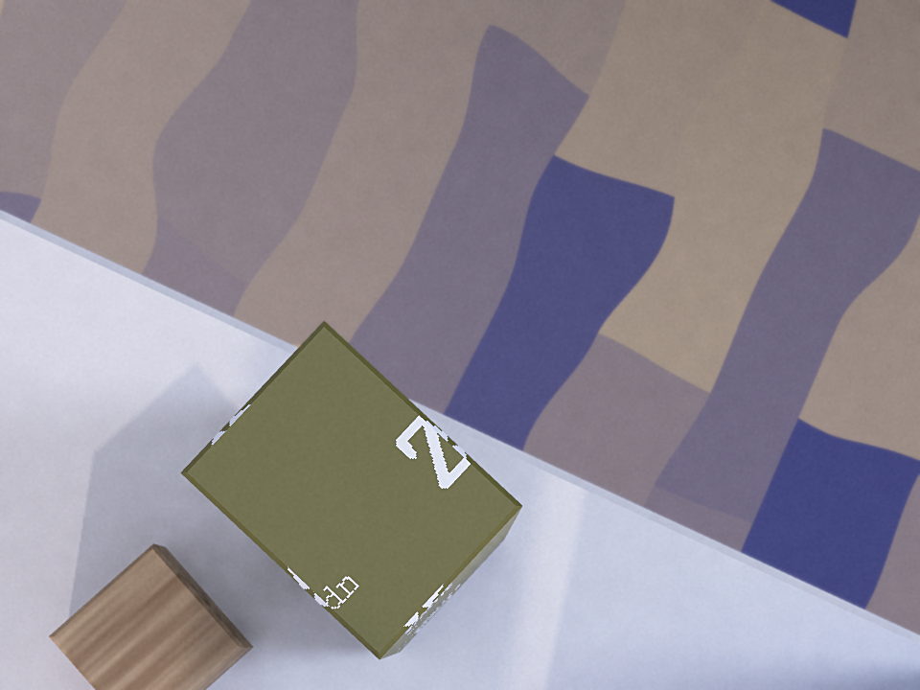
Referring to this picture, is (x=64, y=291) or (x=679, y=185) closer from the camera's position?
(x=64, y=291)

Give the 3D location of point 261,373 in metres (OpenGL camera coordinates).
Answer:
(-0.044, -0.006, -0.681)

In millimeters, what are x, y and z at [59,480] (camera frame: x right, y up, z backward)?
(-88, -30, -678)

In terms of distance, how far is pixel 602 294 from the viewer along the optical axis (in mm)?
1436

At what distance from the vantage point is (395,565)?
490 mm

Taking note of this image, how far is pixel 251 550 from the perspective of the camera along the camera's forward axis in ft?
2.221

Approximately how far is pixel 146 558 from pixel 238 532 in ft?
0.114

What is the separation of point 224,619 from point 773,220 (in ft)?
2.665

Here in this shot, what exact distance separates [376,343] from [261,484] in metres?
0.943

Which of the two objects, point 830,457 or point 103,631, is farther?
point 830,457

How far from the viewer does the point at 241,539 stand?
0.677m

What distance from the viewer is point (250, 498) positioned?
49.1 cm

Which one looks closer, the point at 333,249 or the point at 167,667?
the point at 167,667

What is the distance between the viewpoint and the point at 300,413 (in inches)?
19.37

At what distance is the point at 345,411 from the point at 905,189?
0.979 m

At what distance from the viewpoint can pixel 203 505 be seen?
678mm

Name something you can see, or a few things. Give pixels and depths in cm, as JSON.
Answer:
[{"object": "cube", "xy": [151, 631], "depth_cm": 64.6}]

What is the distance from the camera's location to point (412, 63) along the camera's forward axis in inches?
56.92
